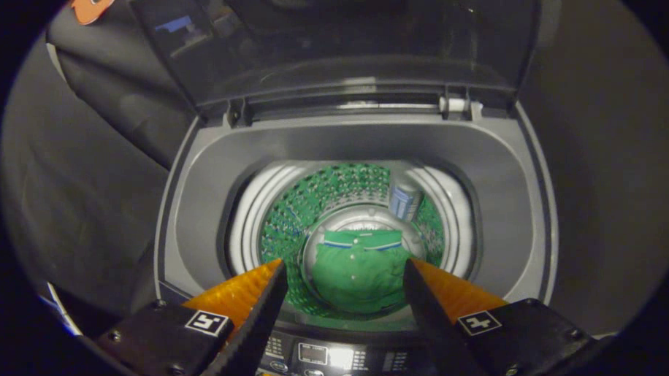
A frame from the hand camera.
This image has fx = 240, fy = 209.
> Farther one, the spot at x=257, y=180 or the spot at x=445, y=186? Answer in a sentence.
Between the spot at x=257, y=180 and the spot at x=445, y=186, the more distant from the lens is the spot at x=257, y=180.
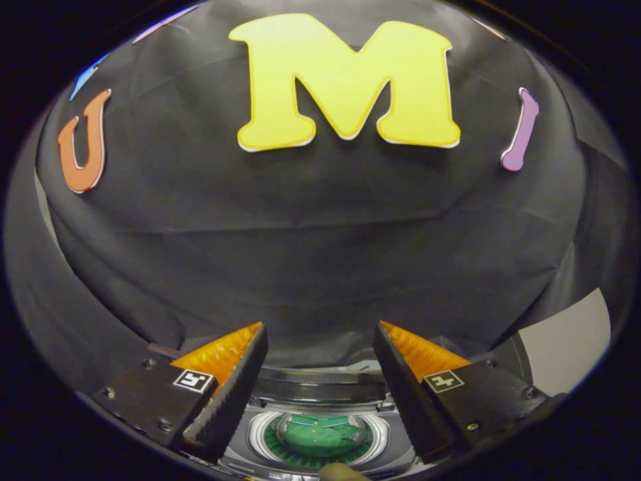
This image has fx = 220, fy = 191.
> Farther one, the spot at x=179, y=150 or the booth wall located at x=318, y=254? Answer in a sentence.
Between the spot at x=179, y=150 and the booth wall located at x=318, y=254, the more distant from the lens is the booth wall located at x=318, y=254.
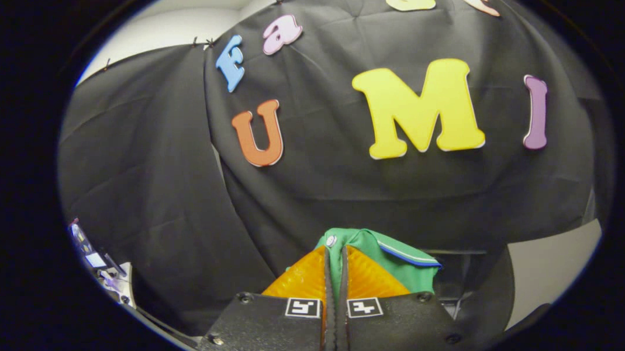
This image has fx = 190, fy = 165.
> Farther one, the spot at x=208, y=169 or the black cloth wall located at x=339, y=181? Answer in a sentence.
Between the spot at x=208, y=169 and the black cloth wall located at x=339, y=181, the more distant from the lens is the spot at x=208, y=169.
